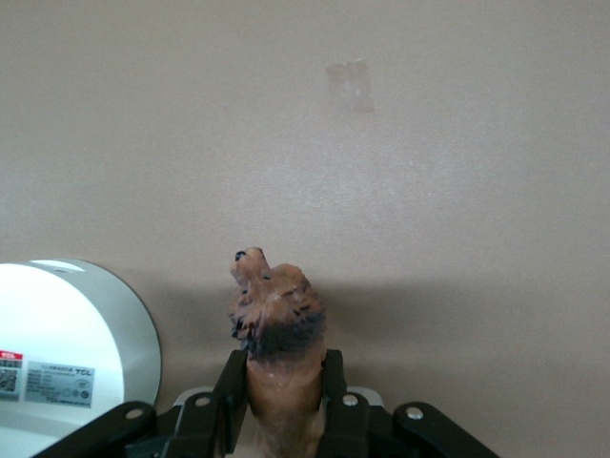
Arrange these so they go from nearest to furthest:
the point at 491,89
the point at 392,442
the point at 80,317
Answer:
the point at 392,442 < the point at 80,317 < the point at 491,89

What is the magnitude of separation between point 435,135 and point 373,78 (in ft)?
0.15

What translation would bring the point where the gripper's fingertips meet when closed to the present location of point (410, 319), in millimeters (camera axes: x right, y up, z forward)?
(65, 17, 32)

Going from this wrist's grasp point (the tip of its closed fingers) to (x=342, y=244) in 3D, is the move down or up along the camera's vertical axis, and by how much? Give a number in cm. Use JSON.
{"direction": "up", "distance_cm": 5.6}

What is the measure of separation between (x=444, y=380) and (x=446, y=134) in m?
0.13

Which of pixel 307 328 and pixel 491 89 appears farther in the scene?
pixel 491 89

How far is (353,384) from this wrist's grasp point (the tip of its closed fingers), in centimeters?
5.2

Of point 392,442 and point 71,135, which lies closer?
point 392,442

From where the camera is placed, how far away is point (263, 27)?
0.20 m

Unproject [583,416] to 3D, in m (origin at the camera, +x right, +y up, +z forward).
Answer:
(0.142, -0.094, 0.188)

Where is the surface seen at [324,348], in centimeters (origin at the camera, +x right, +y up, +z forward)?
(0.6, -4.5, 14.4)

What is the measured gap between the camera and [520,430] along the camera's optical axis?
0.625ft

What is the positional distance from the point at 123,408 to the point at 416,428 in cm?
8.5

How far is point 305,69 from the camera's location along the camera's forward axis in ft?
0.66

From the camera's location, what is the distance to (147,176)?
0.681 feet

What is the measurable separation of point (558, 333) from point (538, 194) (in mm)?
73

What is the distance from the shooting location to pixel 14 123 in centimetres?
21.4

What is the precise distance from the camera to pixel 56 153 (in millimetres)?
212

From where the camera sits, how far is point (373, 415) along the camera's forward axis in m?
0.12

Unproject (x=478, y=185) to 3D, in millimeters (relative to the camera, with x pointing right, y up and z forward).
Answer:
(90, 25, 194)

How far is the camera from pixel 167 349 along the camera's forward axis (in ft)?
0.67

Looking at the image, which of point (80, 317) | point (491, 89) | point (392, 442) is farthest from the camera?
point (491, 89)

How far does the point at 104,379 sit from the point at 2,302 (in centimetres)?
6.1

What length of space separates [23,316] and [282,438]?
139 mm

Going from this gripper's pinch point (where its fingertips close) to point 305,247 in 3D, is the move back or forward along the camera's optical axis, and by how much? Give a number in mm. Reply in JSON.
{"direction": "forward", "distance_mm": 36}

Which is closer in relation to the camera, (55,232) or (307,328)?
(307,328)

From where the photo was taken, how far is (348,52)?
0.657 feet
